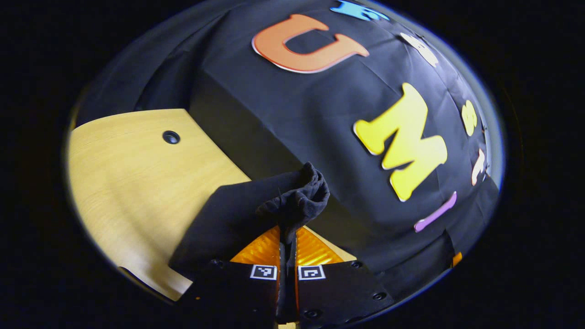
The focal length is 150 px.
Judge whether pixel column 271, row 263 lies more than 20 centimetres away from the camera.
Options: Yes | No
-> No
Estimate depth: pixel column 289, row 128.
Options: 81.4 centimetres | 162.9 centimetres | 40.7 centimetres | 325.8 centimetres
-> 40.7 centimetres
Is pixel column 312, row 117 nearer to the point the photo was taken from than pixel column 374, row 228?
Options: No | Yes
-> Yes
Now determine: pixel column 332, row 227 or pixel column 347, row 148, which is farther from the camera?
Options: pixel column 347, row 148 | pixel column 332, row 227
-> pixel column 332, row 227
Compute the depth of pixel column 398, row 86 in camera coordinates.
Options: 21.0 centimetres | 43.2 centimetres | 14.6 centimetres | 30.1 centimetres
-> 30.1 centimetres
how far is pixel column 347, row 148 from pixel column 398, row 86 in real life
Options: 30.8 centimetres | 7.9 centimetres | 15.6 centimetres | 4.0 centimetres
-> 30.8 centimetres
